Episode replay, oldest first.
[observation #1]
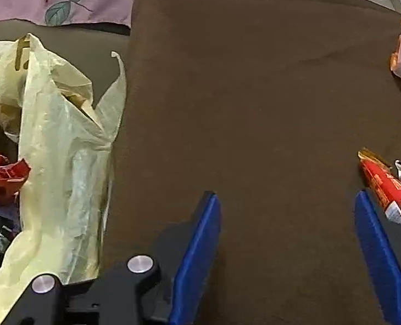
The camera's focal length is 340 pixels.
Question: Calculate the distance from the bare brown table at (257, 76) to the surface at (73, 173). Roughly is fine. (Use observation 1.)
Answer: 13 cm

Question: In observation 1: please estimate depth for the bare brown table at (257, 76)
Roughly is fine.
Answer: 22 cm

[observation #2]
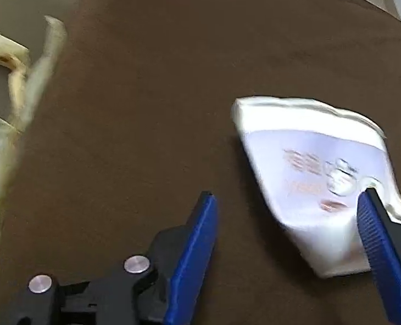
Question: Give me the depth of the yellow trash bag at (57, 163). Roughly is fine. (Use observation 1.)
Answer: 18 cm

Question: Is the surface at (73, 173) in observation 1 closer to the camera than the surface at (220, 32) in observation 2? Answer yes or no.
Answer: yes

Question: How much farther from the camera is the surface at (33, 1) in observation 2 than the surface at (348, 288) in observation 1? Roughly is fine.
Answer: 34 cm

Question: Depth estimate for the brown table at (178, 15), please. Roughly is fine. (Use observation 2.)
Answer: 20 cm

